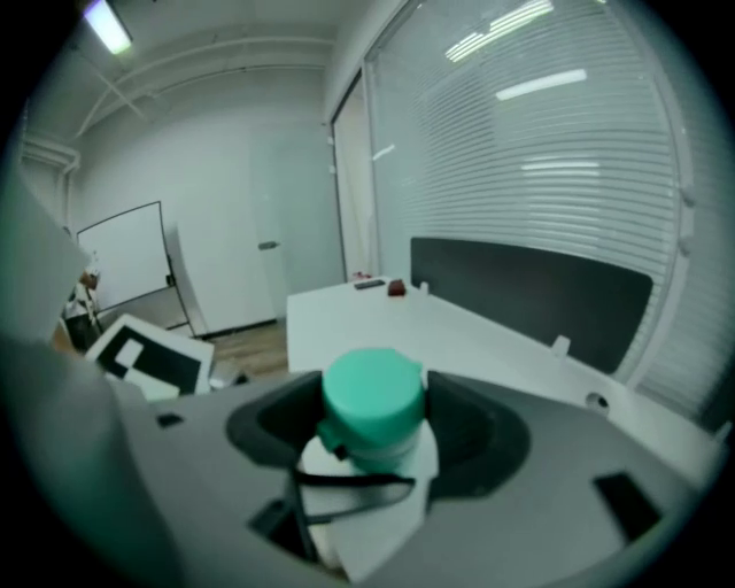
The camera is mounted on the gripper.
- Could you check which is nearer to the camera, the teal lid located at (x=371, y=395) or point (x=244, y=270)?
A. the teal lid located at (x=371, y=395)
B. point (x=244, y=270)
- A. the teal lid located at (x=371, y=395)
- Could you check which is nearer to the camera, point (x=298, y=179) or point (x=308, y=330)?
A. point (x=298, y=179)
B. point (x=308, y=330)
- B. point (x=308, y=330)
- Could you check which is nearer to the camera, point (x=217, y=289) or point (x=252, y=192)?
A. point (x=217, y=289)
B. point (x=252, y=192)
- B. point (x=252, y=192)
